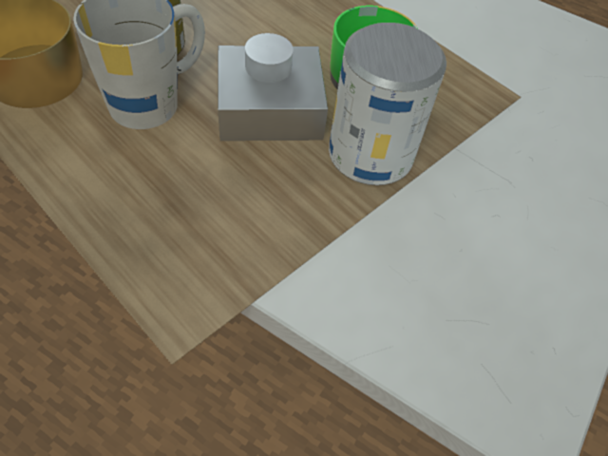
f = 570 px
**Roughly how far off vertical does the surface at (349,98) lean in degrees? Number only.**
0

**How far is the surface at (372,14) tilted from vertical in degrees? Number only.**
1

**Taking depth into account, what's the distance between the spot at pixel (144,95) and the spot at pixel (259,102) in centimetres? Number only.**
9.3

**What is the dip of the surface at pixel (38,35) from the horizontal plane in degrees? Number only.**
85

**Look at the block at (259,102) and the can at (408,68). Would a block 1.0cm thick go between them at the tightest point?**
nope

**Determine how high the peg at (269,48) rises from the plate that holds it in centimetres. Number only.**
2.0

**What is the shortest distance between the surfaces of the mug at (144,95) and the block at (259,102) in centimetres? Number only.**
1.3

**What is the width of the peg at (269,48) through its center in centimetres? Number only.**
4.0

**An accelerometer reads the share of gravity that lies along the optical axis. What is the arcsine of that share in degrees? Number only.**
55

